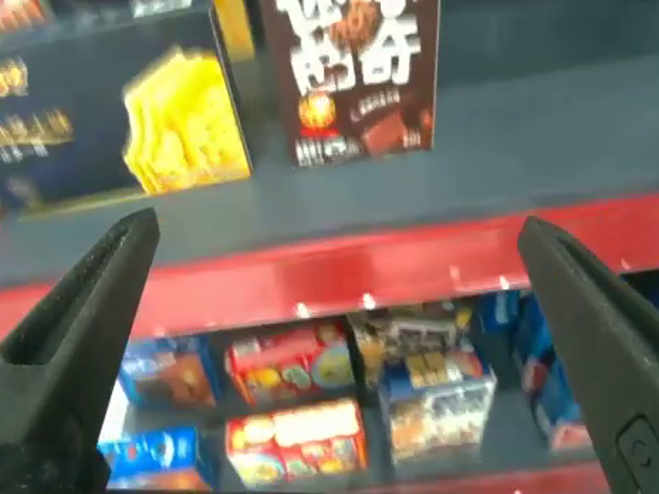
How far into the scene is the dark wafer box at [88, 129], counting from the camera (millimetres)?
The dark wafer box at [88, 129] sits about 258 millimetres away.
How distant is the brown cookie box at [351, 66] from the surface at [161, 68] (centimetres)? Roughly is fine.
They're about 10 centimetres apart.
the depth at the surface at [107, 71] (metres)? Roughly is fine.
Roughly 0.24 metres.
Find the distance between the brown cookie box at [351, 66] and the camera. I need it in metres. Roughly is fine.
Looks like 0.25 metres.
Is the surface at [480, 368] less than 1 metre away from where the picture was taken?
Yep
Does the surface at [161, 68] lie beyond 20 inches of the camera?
Nope
